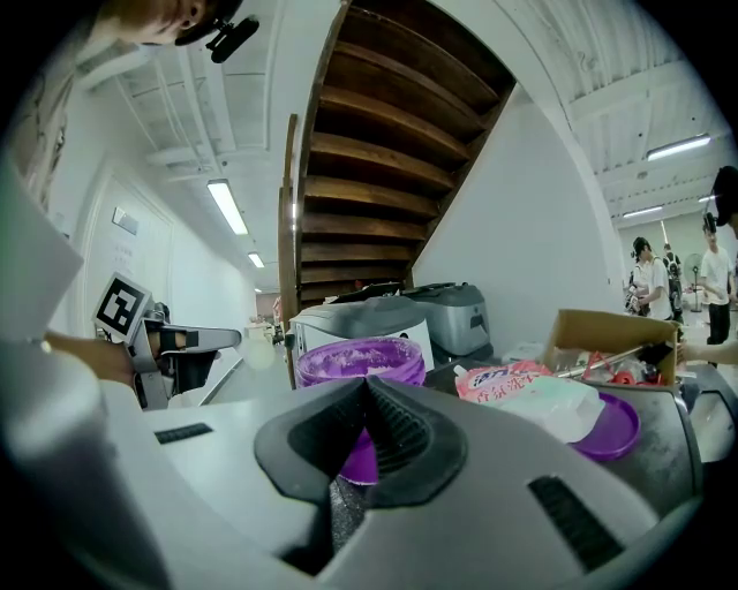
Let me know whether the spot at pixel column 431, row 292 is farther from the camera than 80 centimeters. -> Yes
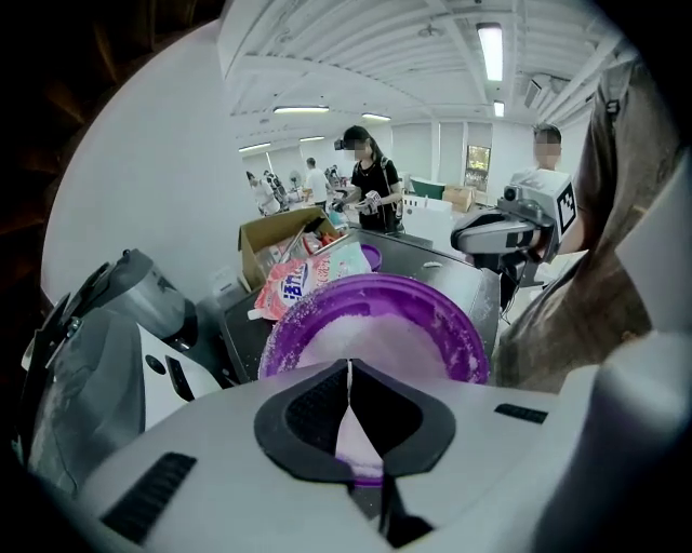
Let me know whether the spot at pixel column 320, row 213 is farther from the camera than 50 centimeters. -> Yes
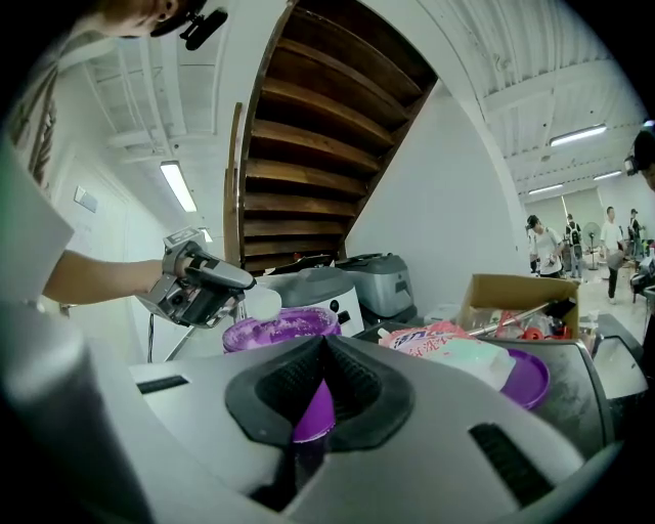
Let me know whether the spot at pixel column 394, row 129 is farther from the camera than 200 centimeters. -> No
